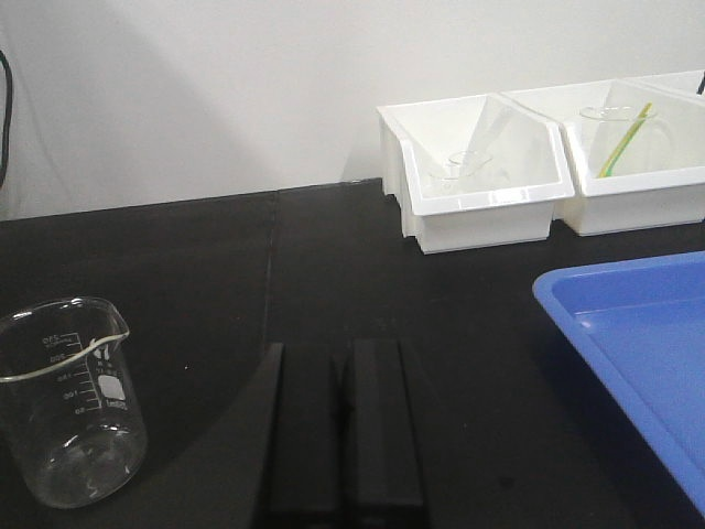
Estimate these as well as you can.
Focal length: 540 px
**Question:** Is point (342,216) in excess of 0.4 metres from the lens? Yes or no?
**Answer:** yes

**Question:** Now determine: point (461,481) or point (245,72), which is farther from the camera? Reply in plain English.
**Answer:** Point (245,72) is the more distant one.

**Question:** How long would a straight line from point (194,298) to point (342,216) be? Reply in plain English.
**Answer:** Just about 0.218 metres.

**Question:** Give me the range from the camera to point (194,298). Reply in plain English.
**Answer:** The depth is 0.502 metres.

